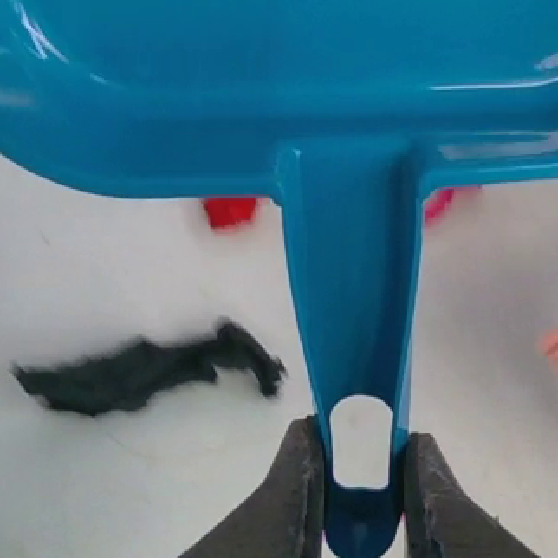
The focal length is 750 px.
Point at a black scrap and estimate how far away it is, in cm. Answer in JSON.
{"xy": [92, 387], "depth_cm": 40.3}
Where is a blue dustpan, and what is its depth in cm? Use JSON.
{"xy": [337, 78], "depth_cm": 11.8}
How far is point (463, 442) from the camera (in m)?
0.44
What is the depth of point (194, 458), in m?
0.41
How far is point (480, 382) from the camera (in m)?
0.46
